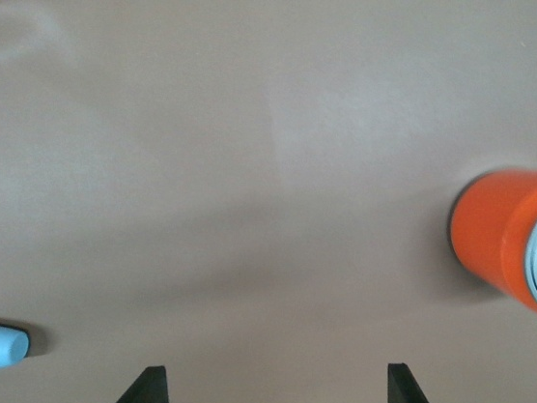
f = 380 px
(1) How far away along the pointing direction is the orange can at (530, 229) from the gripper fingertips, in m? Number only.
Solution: 0.251
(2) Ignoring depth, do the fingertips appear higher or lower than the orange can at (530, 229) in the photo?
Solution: lower
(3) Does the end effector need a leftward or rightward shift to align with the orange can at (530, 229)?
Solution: right
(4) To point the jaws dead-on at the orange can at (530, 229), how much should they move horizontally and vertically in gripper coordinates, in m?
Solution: 0.266 to the right; 0.035 up
